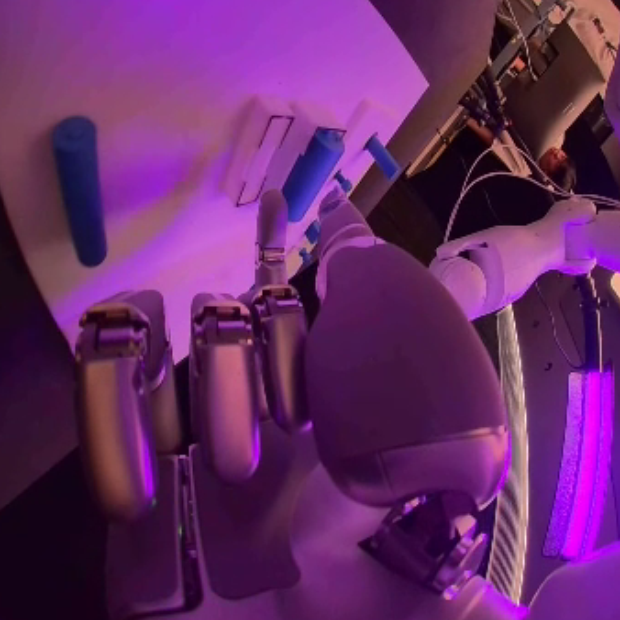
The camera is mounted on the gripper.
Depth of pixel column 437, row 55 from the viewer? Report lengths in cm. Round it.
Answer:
20
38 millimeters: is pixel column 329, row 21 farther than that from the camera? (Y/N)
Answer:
Y
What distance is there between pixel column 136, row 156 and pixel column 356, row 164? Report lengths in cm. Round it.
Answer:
24
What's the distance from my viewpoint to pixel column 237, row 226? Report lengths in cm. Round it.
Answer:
18
